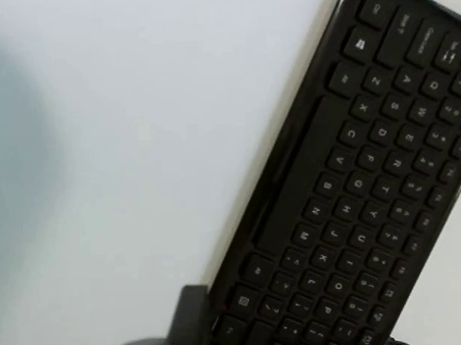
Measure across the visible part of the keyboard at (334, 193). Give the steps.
Actual size ~ 13.5 cm
Opposite edges: (267, 160), (434, 243)
Apparent size = sqrt((434 - 267)**2 + (243 - 160)**2) = 186 px
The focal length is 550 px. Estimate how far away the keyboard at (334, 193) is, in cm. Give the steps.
Depth = focal length * actual size / apparent size = 550 * 13.5 / 186 = 39.9 cm
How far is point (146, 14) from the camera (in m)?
0.343
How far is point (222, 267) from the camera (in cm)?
38.1
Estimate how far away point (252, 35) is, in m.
0.358
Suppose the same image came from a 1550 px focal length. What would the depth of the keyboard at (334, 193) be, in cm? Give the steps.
Depth = focal length * actual size / apparent size = 1550 * 13.5 / 186 = 112.5 cm
